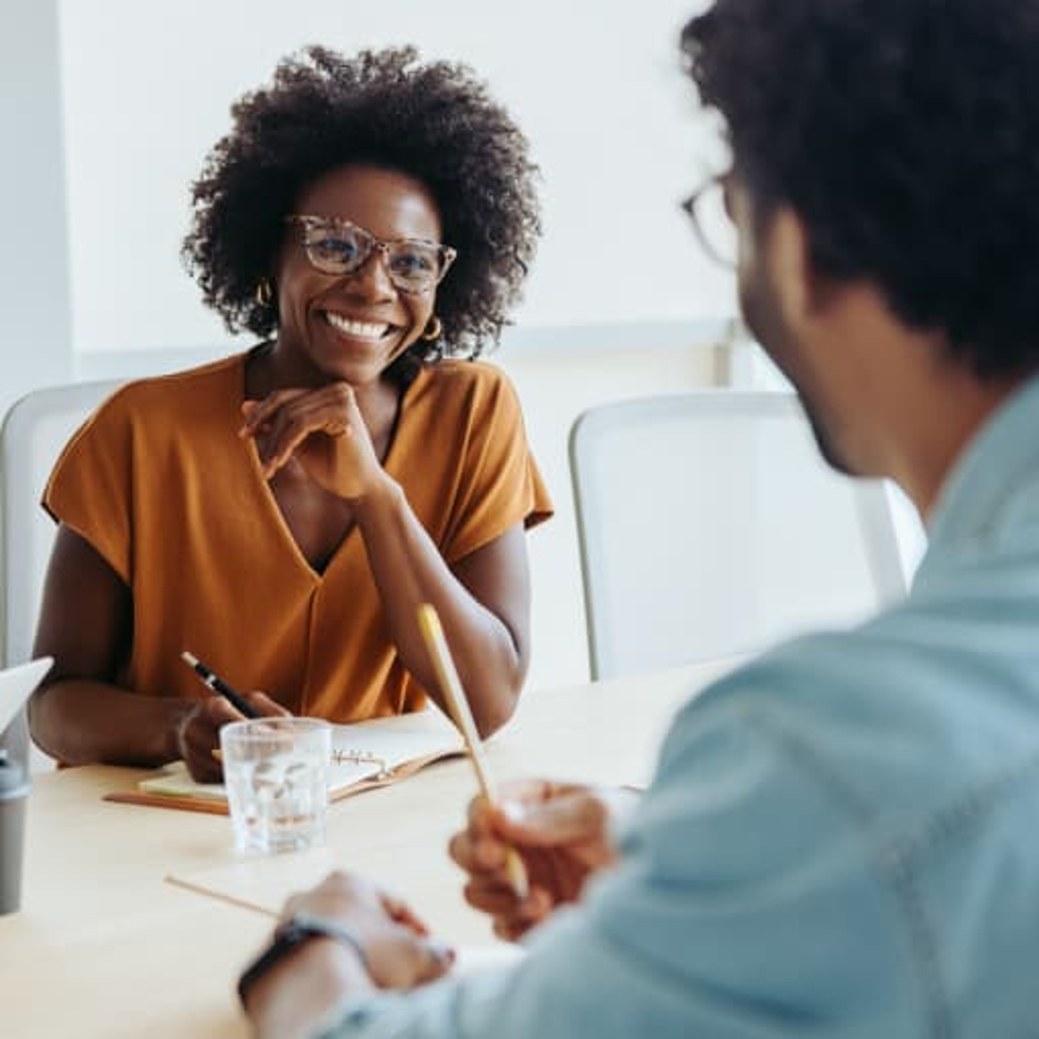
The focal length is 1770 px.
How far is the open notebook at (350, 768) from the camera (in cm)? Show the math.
Edge pixels: (114, 802), (450, 723)
True span ≈ 33.5 cm
Span in pixels = √((450 - 114)² + (802 - 723)²) = 345 px
Depth = focal length · true span / span in pixels = 1770 · 33.5 / 345 = 171.9 cm
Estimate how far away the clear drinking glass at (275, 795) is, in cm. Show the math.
Edge pixels: (275, 718), (275, 855)
True span ≈ 11.8 cm
Span in pixels = 855 - 718 = 137 px
Depth = focal length · true span / span in pixels = 1770 · 11.8 / 137 = 152.5 cm
